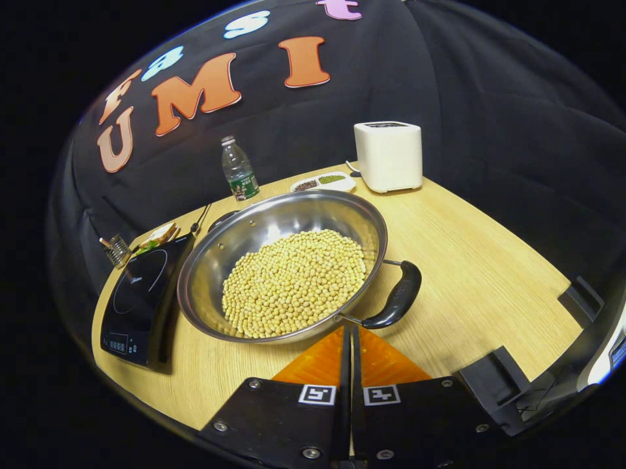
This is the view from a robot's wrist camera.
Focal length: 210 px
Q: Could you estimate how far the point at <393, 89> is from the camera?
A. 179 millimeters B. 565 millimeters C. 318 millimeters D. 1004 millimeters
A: B. 565 millimeters
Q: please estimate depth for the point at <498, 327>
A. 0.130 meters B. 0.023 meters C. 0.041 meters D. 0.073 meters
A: A. 0.130 meters
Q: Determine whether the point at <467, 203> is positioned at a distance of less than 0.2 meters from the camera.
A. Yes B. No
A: B. No
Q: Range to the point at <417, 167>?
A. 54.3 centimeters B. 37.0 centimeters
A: B. 37.0 centimeters
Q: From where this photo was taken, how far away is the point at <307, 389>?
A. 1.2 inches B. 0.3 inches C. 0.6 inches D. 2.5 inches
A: D. 2.5 inches
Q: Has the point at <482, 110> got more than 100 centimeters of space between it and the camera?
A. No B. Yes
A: A. No
